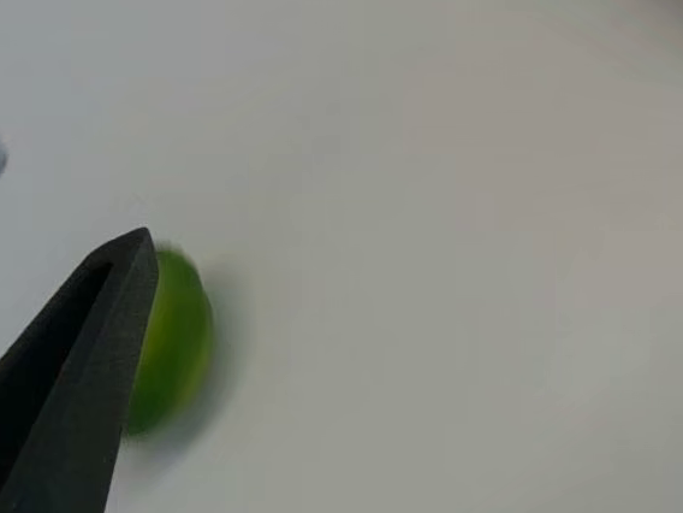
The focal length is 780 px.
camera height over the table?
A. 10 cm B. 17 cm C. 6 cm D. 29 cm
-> D. 29 cm
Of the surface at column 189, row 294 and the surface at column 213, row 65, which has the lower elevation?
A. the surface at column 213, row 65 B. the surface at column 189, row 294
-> A. the surface at column 213, row 65
